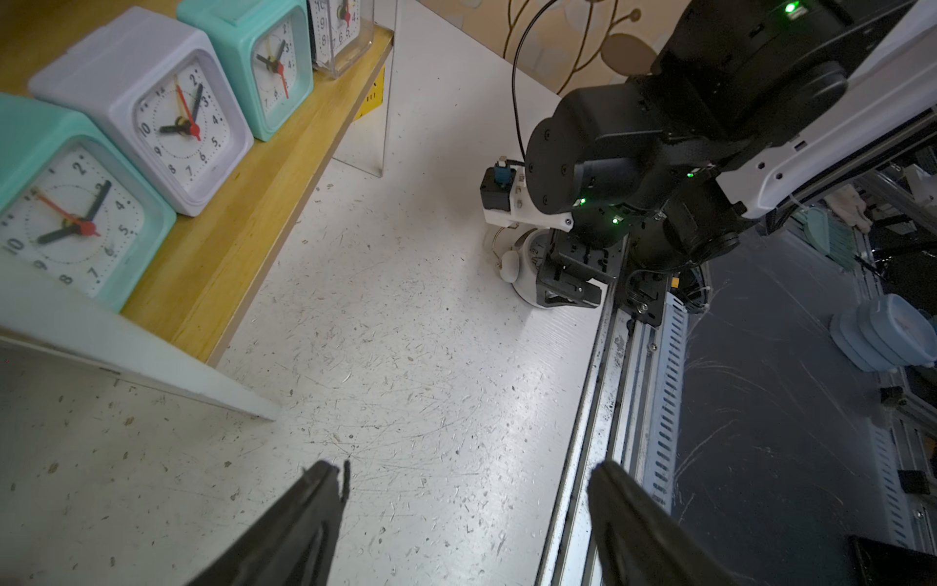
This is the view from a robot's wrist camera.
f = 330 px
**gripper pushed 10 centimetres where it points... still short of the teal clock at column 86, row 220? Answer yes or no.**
No

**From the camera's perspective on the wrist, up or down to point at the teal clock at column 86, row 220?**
Up

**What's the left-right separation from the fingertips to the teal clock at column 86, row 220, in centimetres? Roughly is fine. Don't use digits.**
Fifteen centimetres to the left

